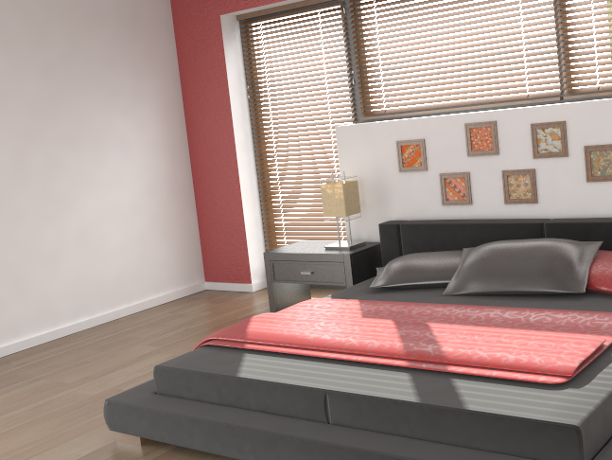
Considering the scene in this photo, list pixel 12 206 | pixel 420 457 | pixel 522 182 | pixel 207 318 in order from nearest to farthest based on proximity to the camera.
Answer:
pixel 420 457 → pixel 522 182 → pixel 12 206 → pixel 207 318

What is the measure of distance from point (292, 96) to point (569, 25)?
2090 mm

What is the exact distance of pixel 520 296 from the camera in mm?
4116

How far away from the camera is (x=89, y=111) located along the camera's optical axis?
5.84m

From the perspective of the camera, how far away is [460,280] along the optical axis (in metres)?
4.31

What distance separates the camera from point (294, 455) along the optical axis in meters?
2.98

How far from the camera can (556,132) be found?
4.71 m

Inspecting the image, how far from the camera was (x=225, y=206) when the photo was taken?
21.3ft

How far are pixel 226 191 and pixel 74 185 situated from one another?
1211 mm

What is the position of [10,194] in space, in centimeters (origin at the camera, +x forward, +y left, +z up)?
(535, 190, 23)

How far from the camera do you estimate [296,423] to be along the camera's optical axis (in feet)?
10.2

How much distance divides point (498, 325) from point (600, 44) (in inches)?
81.3

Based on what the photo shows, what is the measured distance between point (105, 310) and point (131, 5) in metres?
2.25

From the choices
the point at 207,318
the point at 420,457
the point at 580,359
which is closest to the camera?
the point at 420,457

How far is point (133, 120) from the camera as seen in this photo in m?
6.16

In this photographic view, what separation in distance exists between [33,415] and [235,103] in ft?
9.85

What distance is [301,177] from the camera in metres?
6.21

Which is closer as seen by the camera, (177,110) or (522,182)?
(522,182)

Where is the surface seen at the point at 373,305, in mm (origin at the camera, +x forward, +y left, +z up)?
(4119, -327, -366)

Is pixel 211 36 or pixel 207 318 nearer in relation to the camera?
pixel 207 318

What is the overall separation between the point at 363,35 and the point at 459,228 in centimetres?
157

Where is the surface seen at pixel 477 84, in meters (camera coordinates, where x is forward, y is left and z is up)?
(5.25, -1.07, 0.91)

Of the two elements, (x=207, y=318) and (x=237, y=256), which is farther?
(x=237, y=256)
